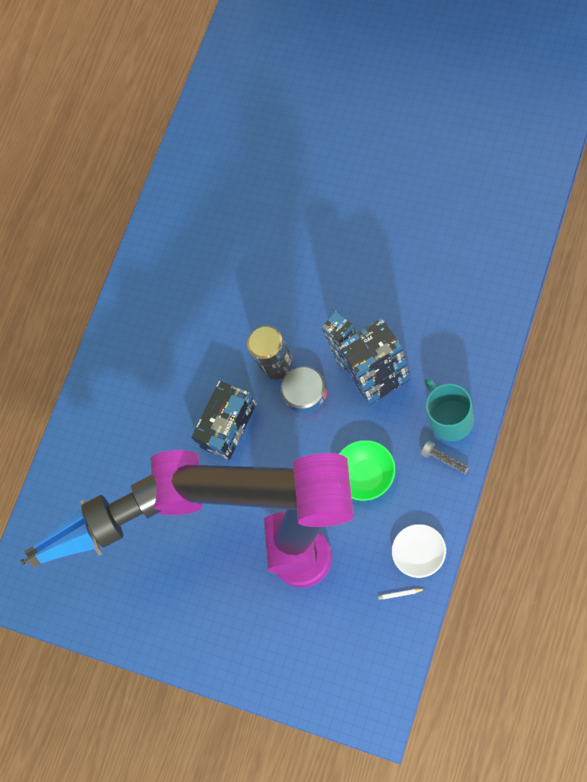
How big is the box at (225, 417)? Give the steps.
Real span ≈ 12.9 cm
Edge pixels: (209, 451), (239, 389)
Apparent span = √((239 - 209)² + (451 - 389)²) = 69 px
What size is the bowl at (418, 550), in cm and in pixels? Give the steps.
Real span ≈ 9.4 cm
Edge pixels: (392, 550), (445, 550)
Apparent span = 445 - 392 = 53 px
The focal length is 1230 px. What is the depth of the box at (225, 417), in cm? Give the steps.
Distance = focal length × real span / apparent span = 1230 × 12.9 / 69 = 230.0 cm
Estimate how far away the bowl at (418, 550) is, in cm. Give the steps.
Distance = focal length × real span / apparent span = 1230 × 9.4 / 53 = 218.2 cm
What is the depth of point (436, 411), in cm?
229.3
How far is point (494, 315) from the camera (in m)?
2.338
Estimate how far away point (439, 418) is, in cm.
228.7
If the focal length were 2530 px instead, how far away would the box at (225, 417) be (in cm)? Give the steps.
Distance = focal length × real span / apparent span = 2530 × 12.9 / 69 = 473.0 cm
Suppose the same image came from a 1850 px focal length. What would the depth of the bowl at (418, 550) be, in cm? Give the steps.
Distance = focal length × real span / apparent span = 1850 × 9.4 / 53 = 328.1 cm
